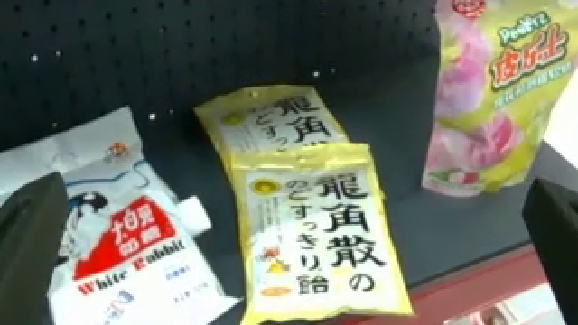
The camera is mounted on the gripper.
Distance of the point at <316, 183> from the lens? From the lens, the point at <316, 183> is about 532 millimeters away.
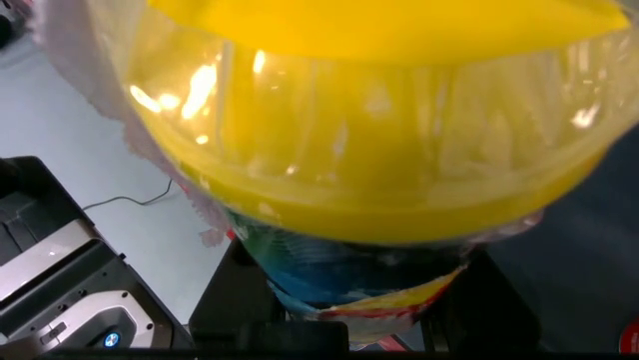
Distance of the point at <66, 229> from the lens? From the lens, the point at <66, 229> is about 478 millimeters away.
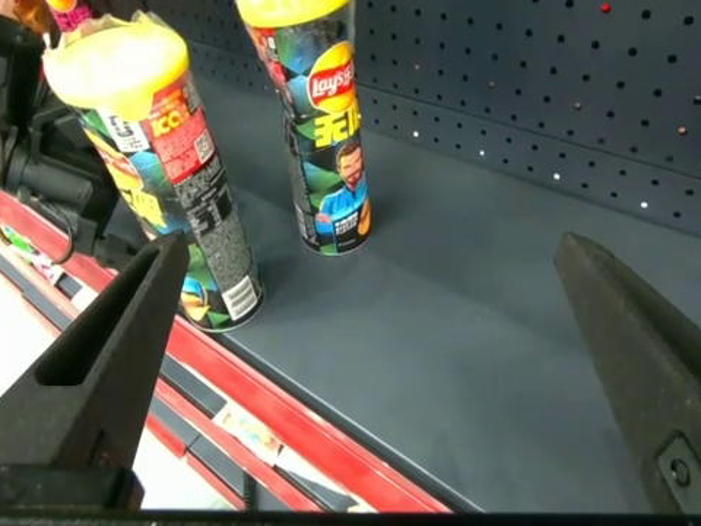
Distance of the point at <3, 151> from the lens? From the lens, the point at <3, 151> is about 331 millimeters away.
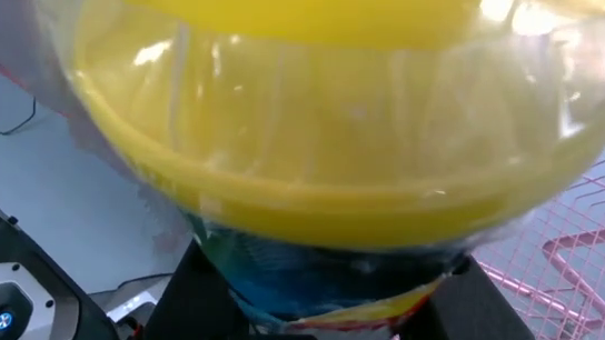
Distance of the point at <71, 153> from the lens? From the lens, the point at <71, 153> is about 1345 millimeters away.
